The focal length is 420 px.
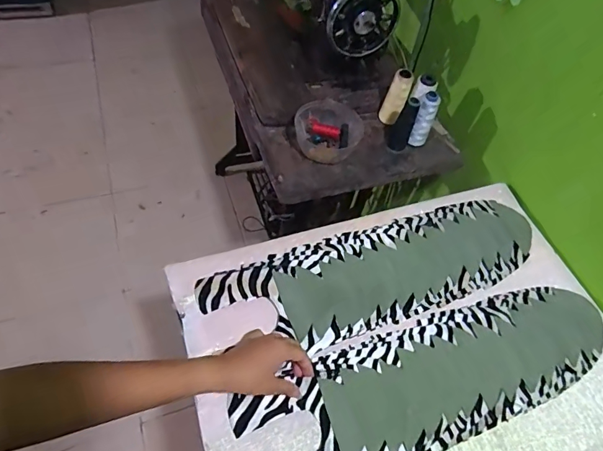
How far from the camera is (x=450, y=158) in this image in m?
0.78

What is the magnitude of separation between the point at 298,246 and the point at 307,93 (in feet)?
1.16

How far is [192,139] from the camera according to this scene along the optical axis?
1.82 meters

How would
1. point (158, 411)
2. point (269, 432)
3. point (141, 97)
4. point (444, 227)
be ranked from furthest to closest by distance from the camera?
1. point (141, 97)
2. point (158, 411)
3. point (444, 227)
4. point (269, 432)

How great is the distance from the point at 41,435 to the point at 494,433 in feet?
1.62

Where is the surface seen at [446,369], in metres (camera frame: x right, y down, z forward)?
(0.195, 0.193, 0.558)

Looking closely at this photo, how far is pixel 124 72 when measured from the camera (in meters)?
1.80

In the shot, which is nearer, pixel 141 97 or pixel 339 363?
pixel 339 363

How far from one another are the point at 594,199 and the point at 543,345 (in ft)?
0.76

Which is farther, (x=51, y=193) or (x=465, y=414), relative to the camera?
(x=51, y=193)

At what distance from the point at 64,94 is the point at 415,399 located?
1.79 metres

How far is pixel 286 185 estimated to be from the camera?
0.75 m

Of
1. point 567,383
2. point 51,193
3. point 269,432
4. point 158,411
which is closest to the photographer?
point 269,432

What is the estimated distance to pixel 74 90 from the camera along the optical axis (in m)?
1.76

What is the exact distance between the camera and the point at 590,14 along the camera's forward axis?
1.892 ft

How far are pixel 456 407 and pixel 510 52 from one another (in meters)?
0.61

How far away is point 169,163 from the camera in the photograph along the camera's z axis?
1.80 metres

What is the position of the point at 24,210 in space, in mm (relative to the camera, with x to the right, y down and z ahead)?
(-891, -50, 1429)

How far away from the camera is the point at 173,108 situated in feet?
5.89

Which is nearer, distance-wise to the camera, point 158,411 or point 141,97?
point 158,411

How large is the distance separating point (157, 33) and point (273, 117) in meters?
1.34

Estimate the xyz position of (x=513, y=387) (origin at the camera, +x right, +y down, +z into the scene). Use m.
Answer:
(0.285, 0.217, 0.552)

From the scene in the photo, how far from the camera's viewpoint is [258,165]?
159.4 cm
